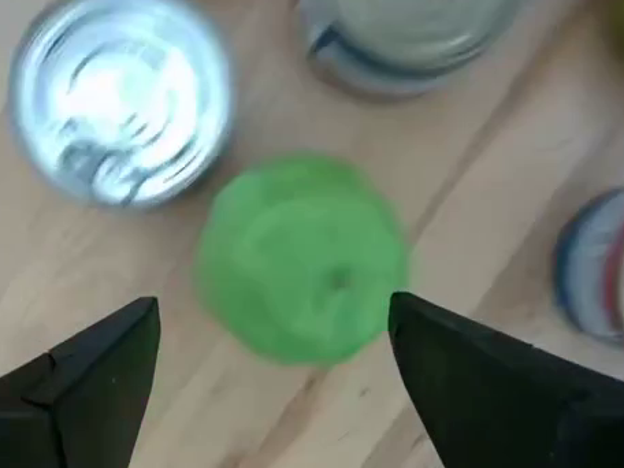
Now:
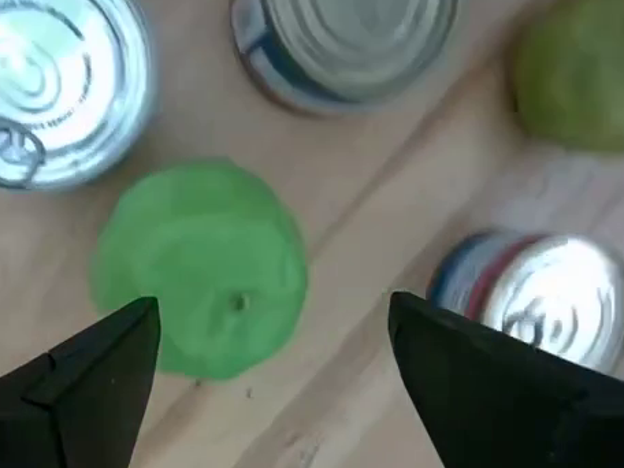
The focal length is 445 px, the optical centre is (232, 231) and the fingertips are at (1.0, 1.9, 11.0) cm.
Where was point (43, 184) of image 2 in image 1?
[143, 200]
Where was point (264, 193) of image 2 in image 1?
[351, 175]
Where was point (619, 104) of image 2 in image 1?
out of view
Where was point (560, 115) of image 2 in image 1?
out of view
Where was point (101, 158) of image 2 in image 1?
[192, 168]
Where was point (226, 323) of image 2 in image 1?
[329, 301]
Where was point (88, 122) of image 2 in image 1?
[177, 139]
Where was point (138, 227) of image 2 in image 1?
[234, 220]
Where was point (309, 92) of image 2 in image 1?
[384, 75]
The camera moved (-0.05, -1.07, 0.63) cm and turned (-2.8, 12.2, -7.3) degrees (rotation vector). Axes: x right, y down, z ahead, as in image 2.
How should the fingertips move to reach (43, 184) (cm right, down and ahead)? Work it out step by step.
Same point in image 1: (143, 200)
Lens distortion: small
With the camera's turn undone = (143, 200) rotated by (2.8, -12.2, 7.3) degrees = (45, 157)
Shift in y = 157 - 184 = -27 px
Pixels from centre = 157 - 231 = -74 px
Depth = (focal length · move down - pixels from centre · move ahead) / shift = (445 · (-1.07) - (-74) · 0.63) / (-27) = (-476.15 - (-46.62)) / (-27) = -429.53 / (-27) = 15.9 cm
Right of the camera = (x - centre x) · depth / focal length = (43 - 232) · 15.9 / 445 = -6.8 cm
Down from the camera = (y - centre y) · depth / focal length = (184 - 231) · 15.9 / 445 = -1.7 cm
From the fingertips = (right, down, depth) - fingertips = (-6.8, -1.7, 15.9) - (1.0, 1.9, 11.0) = (-7.8, -3.6, 4.9) cm
Between the fingers? no
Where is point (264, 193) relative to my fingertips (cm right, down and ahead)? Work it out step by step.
Same point in image 1: (351, 175)
Lens distortion: small
With the camera's turn undone = (351, 175) rotated by (2.8, -12.2, 7.3) degrees = (261, 164)
Shift in y = 164 - 193 = -29 px
Pixels from centre = 164 - 231 = -67 px
Depth = (focal length · move down - pixels from centre · move ahead) / shift = (445 · (-1.07) - (-67) · 0.63) / (-29) = (-476.15 - (-42.21)) / (-29) = -433.94 / (-29) = 15.0 cm
Right of the camera = (x - centre x) · depth / focal length = (264 - 232) · 15.0 / 445 = 1.1 cm
Down from the camera = (y - centre y) · depth / focal length = (193 - 231) · 15.0 / 445 = -1.3 cm
From the fingertips = (right, down, depth) - fingertips = (1.1, -1.3, 15.0) - (1.0, 1.9, 11.0) = (0.1, -3.2, 4.0) cm
Between the fingers? no
